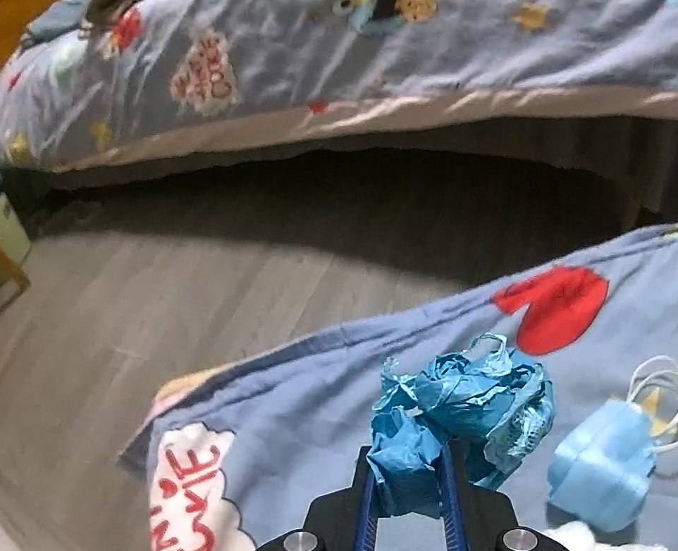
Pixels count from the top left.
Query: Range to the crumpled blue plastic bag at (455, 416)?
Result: 0.112 m
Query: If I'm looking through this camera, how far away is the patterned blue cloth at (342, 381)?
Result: 0.262 m
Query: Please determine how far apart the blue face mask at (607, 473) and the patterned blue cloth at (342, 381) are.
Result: 0.162 m
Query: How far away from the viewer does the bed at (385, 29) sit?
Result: 0.525 m
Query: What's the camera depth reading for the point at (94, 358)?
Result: 0.708 m
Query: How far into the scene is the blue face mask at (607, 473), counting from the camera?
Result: 0.162 m
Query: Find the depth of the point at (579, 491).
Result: 0.167 m
